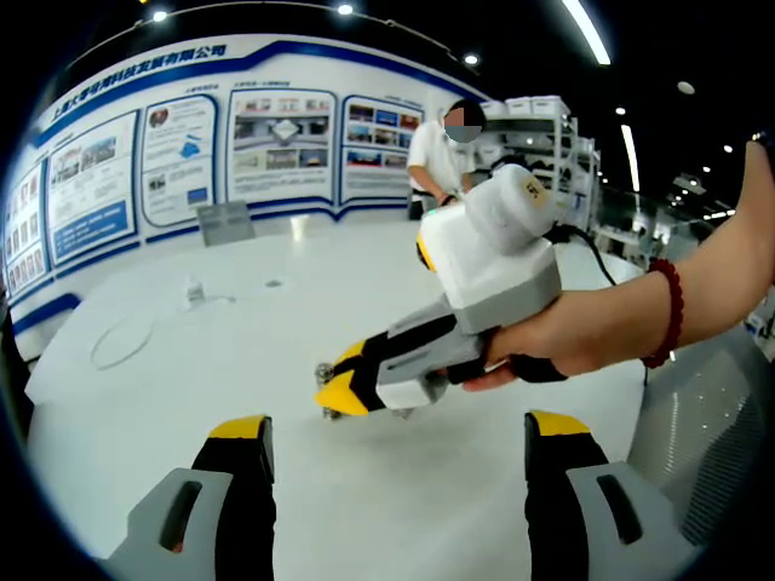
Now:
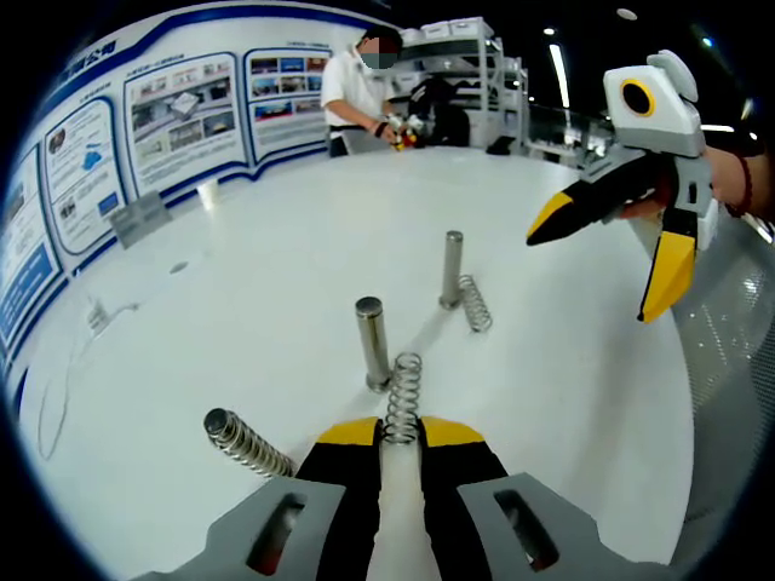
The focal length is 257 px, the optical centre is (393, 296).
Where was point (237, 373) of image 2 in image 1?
[317, 360]
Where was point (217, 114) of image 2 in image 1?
[313, 148]
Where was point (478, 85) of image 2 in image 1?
[552, 167]
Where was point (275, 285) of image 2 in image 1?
[350, 318]
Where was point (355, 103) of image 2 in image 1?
[435, 172]
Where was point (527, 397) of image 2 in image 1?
[481, 414]
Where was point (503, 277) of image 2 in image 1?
hidden
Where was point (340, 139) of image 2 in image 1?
[420, 203]
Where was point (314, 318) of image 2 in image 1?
hidden
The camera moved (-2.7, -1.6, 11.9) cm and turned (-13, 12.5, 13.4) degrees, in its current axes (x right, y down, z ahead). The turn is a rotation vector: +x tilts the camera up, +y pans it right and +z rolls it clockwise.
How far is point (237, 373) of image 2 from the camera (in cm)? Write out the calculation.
In image 1: (317, 360)
Lens distortion: too large to triangulate
Depth: about 14.8 cm
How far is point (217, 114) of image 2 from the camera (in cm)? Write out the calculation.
In image 1: (313, 148)
Lens distortion: too large to triangulate
Depth: about 124.3 cm
